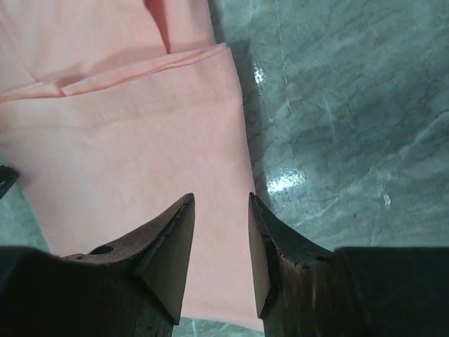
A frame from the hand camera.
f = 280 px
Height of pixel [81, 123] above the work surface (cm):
2.5
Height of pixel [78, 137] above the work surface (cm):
2.2
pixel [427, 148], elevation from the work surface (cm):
0.0
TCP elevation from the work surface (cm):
5.1
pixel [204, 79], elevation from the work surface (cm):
1.8
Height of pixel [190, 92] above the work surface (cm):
1.8
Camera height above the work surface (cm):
17.2
